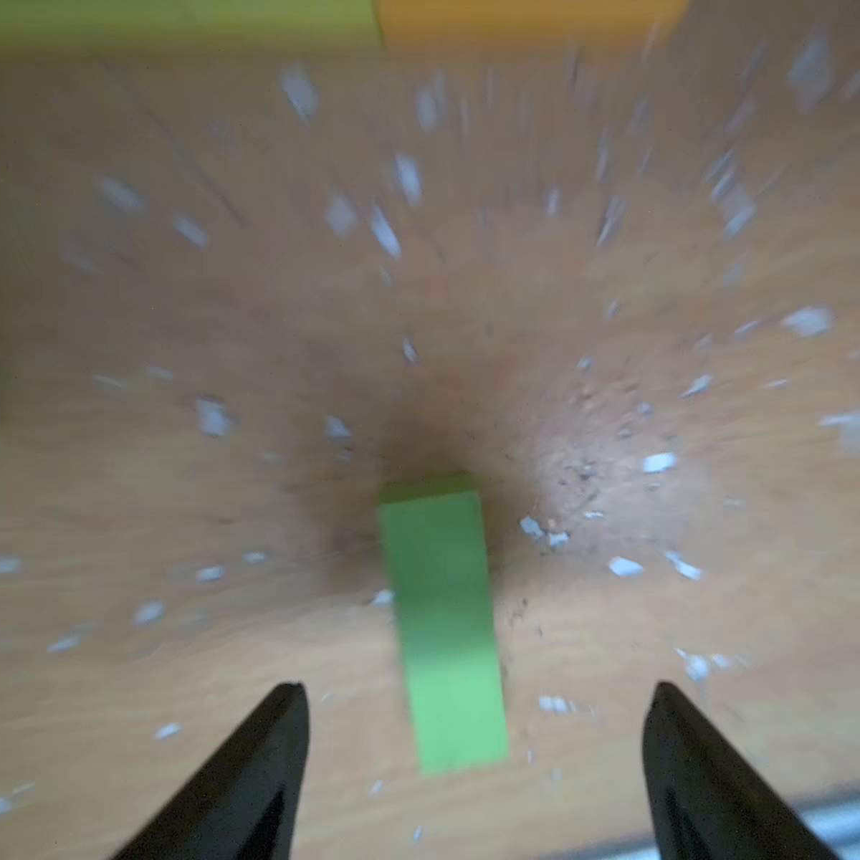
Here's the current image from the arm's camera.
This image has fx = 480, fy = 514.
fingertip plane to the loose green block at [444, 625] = 2.3 centimetres
